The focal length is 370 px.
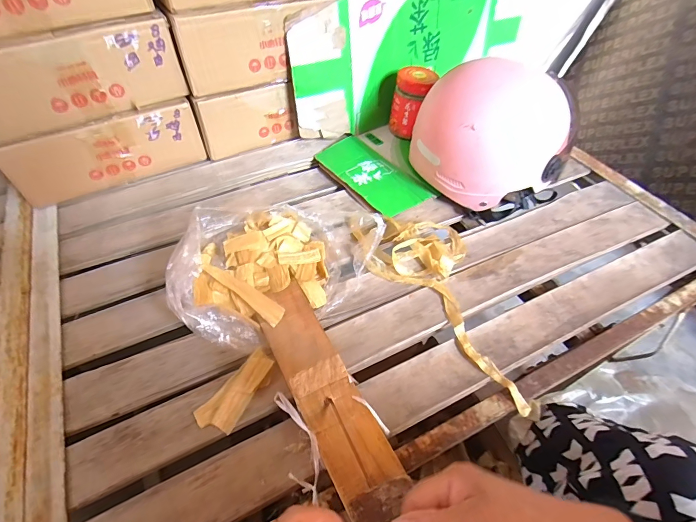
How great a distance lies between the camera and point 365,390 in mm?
393

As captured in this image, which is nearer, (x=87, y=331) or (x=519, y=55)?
(x=87, y=331)

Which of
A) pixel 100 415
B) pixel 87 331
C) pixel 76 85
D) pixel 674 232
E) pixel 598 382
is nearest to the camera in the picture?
pixel 100 415

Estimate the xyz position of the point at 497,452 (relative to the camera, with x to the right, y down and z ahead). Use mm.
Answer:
(194, 248, 483)

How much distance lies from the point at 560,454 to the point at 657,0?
1.38m

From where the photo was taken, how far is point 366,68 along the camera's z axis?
0.63 meters

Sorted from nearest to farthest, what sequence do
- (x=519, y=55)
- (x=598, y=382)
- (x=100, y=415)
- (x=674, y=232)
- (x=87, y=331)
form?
1. (x=100, y=415)
2. (x=87, y=331)
3. (x=674, y=232)
4. (x=598, y=382)
5. (x=519, y=55)

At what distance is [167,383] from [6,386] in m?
0.17

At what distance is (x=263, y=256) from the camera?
0.46 m

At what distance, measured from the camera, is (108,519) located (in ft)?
1.07

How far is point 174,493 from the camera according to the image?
335mm

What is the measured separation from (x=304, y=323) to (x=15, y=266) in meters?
0.41

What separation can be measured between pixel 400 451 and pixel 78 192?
1.941ft

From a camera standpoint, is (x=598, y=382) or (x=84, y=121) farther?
(x=598, y=382)

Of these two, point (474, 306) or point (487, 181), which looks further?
point (487, 181)

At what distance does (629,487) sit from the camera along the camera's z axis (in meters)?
0.32

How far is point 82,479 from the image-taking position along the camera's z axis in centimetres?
34.2

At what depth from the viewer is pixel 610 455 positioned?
357 millimetres

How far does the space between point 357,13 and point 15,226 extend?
0.59 meters

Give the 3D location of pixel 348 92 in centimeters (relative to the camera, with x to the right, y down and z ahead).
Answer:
(0.0, -28.4, 62.7)

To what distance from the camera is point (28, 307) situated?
0.46m

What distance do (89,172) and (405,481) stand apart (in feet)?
1.96

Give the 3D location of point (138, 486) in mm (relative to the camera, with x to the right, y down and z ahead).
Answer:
(-364, 392, 646)
